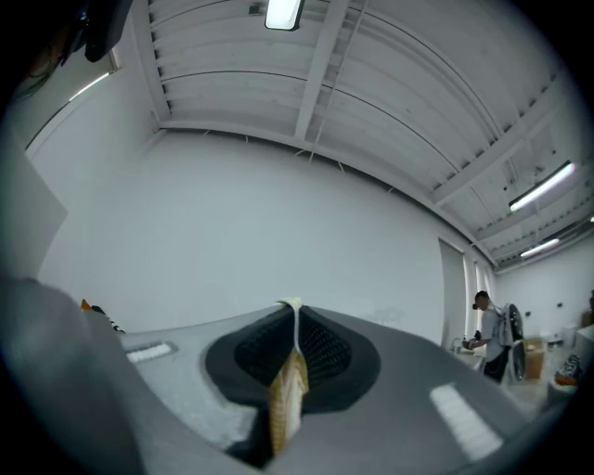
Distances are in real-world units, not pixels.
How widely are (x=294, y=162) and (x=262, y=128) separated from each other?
498 millimetres

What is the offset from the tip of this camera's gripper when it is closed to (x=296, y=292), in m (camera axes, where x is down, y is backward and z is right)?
(0.309, -0.788, 0.005)

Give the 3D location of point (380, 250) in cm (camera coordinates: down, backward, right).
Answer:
(11.5, -115.3, 74.9)

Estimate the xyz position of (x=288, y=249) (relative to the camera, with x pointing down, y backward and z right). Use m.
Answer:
(0.078, -0.994, -0.062)

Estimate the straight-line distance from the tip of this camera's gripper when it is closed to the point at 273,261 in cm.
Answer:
85.3

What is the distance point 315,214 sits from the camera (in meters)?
1.150

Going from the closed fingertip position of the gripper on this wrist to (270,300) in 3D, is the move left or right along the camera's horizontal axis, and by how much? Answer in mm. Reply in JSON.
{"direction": "left", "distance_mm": 161}

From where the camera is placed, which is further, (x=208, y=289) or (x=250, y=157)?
(x=250, y=157)

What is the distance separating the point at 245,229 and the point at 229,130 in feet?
3.968

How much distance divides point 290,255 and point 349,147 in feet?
4.360

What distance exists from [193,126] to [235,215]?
142.7 cm

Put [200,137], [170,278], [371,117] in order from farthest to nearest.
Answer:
[200,137] → [371,117] → [170,278]

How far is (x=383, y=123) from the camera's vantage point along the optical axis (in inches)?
39.45

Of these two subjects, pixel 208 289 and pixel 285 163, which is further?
pixel 285 163

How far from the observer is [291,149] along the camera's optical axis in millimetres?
1432

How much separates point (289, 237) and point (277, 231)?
0.303 ft

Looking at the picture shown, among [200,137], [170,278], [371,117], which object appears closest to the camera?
[170,278]

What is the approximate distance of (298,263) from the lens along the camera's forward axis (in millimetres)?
971

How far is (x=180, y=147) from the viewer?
1185mm

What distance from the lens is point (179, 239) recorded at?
84.7 cm

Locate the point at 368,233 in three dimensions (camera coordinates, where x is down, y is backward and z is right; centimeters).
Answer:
(-4.5, -120.0, 65.9)

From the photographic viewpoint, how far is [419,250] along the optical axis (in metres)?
1.279

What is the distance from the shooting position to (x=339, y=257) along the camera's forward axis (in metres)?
1.049

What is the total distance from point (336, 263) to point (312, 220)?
388 mm

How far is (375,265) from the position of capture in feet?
3.565

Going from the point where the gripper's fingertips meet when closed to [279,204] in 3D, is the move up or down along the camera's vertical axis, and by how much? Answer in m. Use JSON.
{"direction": "up", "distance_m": 0.328}
